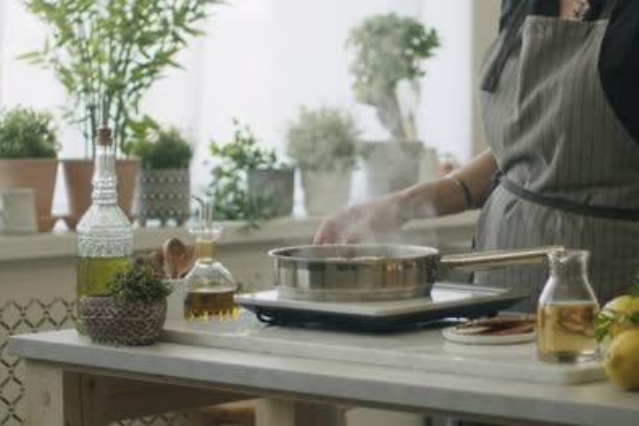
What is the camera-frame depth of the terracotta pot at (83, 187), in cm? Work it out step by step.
Edges: (63, 170), (139, 170)
True size across the view ≈ 17.3 cm
Size in pixels = 139 − 63 = 76 px
Focal length ≈ 1470 px
Depth = focal length × true size ÷ size in pixels = 1470 × 17.3 ÷ 76 = 334.6 cm
